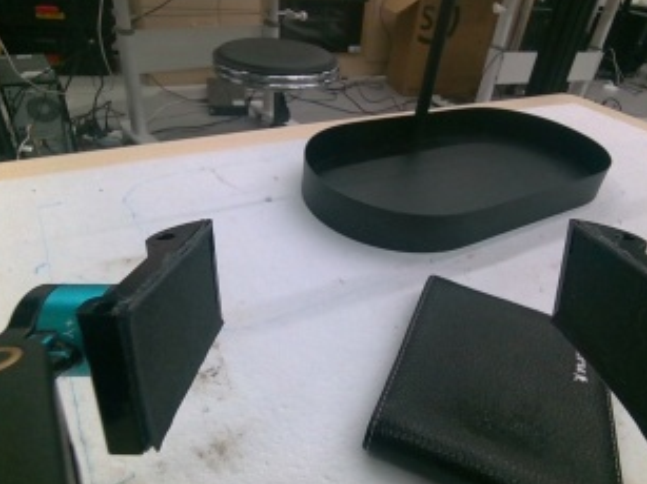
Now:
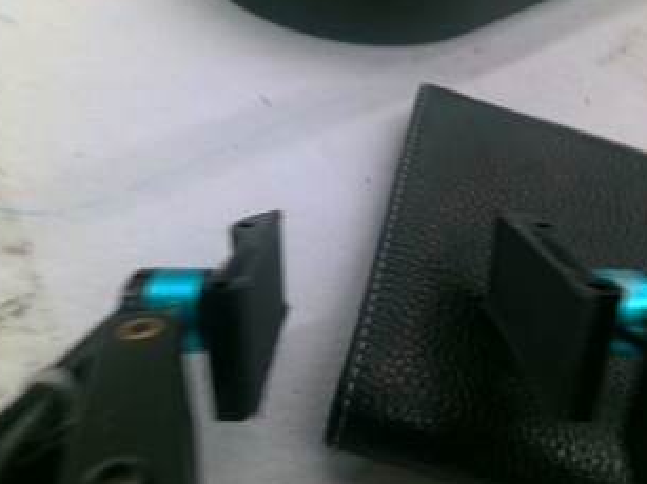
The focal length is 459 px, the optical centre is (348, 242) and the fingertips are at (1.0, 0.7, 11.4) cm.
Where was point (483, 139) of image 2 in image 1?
[464, 309]
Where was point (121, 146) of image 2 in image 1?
[263, 299]
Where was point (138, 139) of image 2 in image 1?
[271, 296]
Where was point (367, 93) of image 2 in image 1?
[399, 279]
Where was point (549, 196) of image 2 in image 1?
[499, 343]
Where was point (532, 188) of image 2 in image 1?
[490, 338]
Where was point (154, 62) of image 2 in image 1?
[281, 255]
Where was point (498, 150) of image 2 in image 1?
[472, 315]
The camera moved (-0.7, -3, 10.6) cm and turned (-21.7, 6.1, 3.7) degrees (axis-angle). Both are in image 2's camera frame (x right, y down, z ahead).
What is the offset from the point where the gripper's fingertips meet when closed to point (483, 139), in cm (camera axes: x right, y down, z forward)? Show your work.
Same point in image 1: (464, 309)
Lens distortion: small
Without the rotation = (464, 309) rotated by (21.7, -6.1, -3.7) degrees = (413, 127)
Disparity in x = 413 - 483 = -70 px
Pixels from centre = 413 - 348 = 65 px
Depth = (focal length * move right - pixels from centre * move ahead) / disparity = (459 * (-0.7) - 65 * 10.6) / (-70) = (-321.3 - 689) / (-70) = -1010.3 / (-70) = 14.4 cm
Right of the camera = (x - centre x) * depth / focal length = (483 - 348) * 14.4 / 459 = 4.2 cm
Down from the camera = (y - centre y) * depth / focal length = (139 - 242) * 14.4 / 459 = -3.2 cm
Offset = (right, down, depth) - fingertips = (4.2, -3.2, 14.4) - (1.0, 0.7, 11.4) = (3.2, -3.9, 3.0) cm
Between the fingers? no
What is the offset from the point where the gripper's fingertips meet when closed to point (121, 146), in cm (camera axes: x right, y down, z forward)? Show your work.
Same point in image 1: (263, 299)
Lens distortion: small
Without the rotation = (263, 299) rotated by (21.7, -6.1, -3.7) degrees = (206, 129)
Disparity in x = 206 - 121 = 85 px
Pixels from centre = 206 - 348 = -142 px
Depth = (focal length * move right - pixels from centre * move ahead) / disparity = (459 * (-0.7) - (-142) * 10.6) / 85 = (-321.3 - (-1505.2)) / 85 = 1183.9 / 85 = 13.9 cm
Right of the camera = (x - centre x) * depth / focal length = (121 - 348) * 13.9 / 459 = -6.9 cm
Down from the camera = (y - centre y) * depth / focal length = (146 - 242) * 13.9 / 459 = -2.9 cm
Offset = (right, down, depth) - fingertips = (-6.9, -2.9, 13.9) - (1.0, 0.7, 11.4) = (-7.9, -3.6, 2.5) cm
Between the fingers? no
